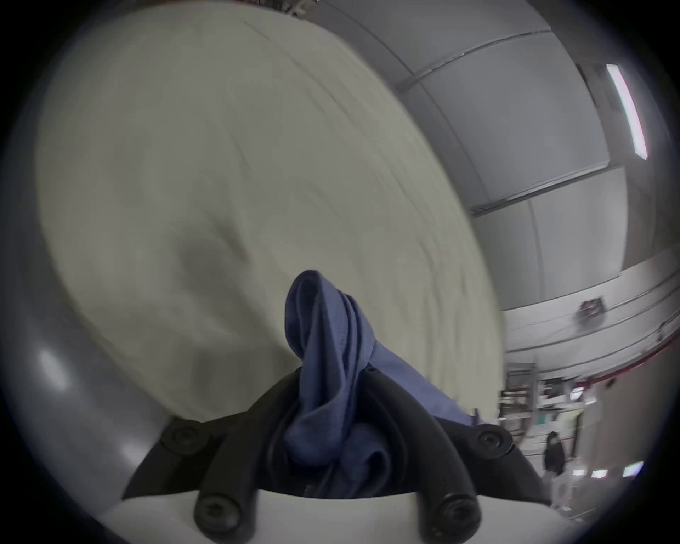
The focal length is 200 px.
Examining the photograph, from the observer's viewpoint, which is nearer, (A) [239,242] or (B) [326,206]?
(A) [239,242]

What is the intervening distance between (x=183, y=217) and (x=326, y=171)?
5.85 inches

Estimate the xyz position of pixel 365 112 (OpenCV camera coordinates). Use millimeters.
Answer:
(51, -319, 314)

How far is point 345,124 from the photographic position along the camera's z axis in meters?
0.249

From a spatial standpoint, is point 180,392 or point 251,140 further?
point 251,140

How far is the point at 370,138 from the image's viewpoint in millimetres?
290

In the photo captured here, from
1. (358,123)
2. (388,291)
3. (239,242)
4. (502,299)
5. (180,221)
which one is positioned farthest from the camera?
(502,299)

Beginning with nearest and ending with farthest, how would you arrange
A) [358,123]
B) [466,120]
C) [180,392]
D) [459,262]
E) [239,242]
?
1. [180,392]
2. [239,242]
3. [358,123]
4. [459,262]
5. [466,120]

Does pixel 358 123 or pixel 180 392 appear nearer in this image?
pixel 180 392

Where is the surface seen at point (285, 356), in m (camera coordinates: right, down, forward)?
(-0.038, 0.058, 0.129)

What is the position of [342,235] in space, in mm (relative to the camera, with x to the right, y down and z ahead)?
(2, -36, 193)

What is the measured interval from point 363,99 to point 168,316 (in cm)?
49.5

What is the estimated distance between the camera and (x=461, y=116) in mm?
856

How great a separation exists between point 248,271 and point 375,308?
0.426 feet

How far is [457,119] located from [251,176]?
1418 millimetres

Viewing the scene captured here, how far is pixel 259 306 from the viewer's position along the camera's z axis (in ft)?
0.411

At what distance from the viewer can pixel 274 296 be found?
0.134 meters

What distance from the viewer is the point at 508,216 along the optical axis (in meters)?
1.107

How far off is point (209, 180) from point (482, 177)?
5.071ft

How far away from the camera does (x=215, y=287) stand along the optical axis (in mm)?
108

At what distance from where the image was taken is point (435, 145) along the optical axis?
1077mm

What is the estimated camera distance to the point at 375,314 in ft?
0.657

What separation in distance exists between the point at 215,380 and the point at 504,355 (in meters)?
1.580
